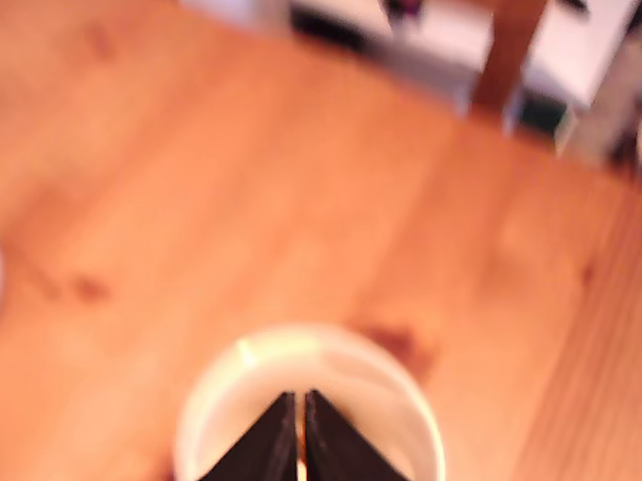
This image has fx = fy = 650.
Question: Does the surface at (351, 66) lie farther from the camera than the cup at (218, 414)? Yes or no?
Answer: yes

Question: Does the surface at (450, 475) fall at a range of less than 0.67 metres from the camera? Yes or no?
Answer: yes

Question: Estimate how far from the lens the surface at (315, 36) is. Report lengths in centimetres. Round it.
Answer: 98 centimetres

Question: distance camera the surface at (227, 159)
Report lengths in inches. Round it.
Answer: 14 inches

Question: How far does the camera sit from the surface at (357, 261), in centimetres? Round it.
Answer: 33 centimetres

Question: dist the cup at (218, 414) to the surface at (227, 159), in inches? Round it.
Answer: 7 inches

